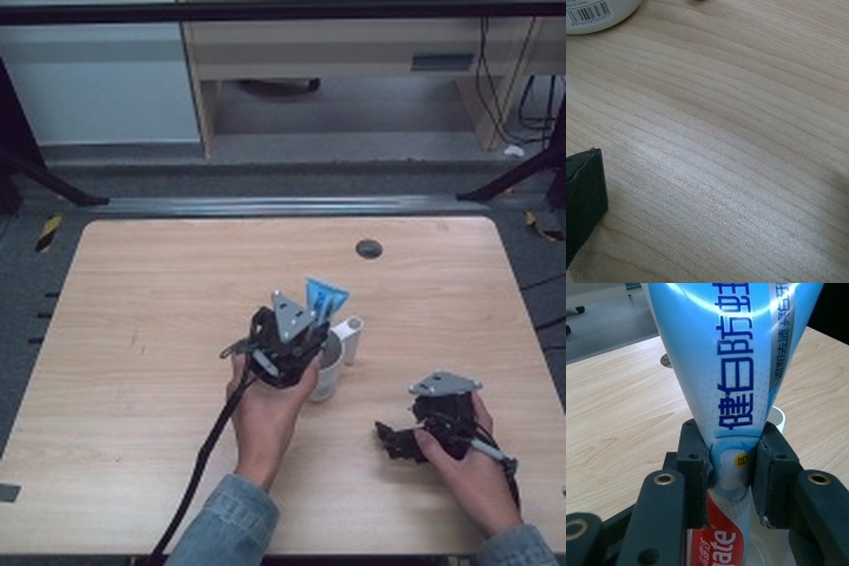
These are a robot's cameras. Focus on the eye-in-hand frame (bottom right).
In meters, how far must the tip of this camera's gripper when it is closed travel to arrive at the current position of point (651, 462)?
0.161

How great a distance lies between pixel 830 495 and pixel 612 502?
0.206 meters

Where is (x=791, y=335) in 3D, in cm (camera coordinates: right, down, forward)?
(2.6, -2.7, 7.9)

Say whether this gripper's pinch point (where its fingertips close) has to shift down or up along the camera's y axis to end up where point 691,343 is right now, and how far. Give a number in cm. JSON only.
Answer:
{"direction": "up", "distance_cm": 3.1}

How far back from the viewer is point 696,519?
0.084 m

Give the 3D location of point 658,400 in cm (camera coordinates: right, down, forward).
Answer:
(-6.3, -3.1, 32.8)

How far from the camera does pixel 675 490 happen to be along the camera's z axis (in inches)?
2.65

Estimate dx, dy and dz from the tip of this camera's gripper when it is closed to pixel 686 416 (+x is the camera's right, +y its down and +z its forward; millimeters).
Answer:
(-31, -17, 192)

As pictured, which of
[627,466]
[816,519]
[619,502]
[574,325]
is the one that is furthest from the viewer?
[574,325]

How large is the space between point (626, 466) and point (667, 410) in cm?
8.9

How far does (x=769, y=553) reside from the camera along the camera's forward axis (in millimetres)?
191

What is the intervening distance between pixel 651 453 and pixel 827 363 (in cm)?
28.7

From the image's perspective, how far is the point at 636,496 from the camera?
23.2cm

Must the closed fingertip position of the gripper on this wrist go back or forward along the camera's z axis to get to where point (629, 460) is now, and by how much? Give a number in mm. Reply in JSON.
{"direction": "forward", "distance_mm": 148}

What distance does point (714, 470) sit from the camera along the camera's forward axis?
0.092m

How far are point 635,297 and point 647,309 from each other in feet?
0.998

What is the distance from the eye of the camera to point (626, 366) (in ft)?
1.258

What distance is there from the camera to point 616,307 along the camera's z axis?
2.054 m

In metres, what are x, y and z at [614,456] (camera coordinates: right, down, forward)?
(-0.097, 0.034, 0.265)

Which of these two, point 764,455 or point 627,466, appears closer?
point 764,455

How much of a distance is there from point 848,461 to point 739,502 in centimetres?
20.7

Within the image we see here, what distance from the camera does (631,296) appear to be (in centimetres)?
220.7

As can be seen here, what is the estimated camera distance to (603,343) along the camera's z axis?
1.653 meters

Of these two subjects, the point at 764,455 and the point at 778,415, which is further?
the point at 778,415

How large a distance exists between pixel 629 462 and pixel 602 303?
2.269 metres

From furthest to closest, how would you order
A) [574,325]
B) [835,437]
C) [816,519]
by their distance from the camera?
[574,325], [835,437], [816,519]

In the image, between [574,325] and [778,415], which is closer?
[778,415]
